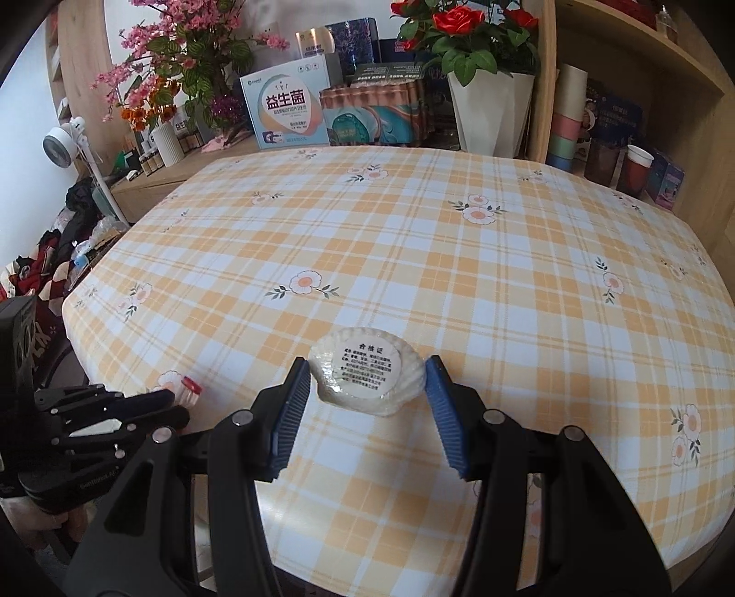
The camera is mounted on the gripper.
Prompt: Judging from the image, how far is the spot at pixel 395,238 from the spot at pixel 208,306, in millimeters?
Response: Approx. 206 mm

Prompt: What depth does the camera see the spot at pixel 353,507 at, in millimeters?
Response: Approx. 132 mm

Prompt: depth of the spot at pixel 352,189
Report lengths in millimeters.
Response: Approx. 376 mm

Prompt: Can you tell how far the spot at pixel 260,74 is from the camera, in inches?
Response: Approx. 20.5 in

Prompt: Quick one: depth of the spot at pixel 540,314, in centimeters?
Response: Approx. 20.6 cm

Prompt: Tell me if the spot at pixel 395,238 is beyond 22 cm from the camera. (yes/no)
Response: Yes

